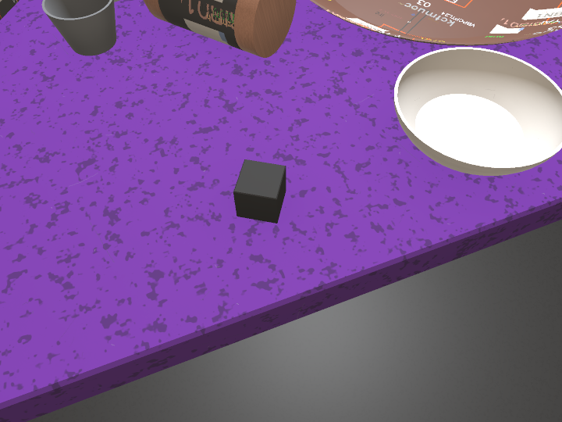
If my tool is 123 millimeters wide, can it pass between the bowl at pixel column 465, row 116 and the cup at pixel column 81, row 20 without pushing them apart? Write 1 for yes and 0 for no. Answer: 1
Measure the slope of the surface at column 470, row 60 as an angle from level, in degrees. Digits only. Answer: 66
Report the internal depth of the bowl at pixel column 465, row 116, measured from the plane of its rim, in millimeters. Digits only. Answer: 23
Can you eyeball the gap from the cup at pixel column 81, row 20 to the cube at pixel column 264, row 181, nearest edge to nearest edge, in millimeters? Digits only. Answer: 160
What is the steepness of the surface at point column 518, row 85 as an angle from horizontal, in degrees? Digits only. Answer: 56
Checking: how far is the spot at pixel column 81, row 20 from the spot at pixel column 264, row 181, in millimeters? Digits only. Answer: 183
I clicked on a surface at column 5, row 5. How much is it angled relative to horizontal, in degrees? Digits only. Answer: 90
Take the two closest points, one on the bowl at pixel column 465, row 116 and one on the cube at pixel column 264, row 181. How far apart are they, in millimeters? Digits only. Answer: 71
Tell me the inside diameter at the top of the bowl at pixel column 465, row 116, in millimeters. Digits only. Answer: 97
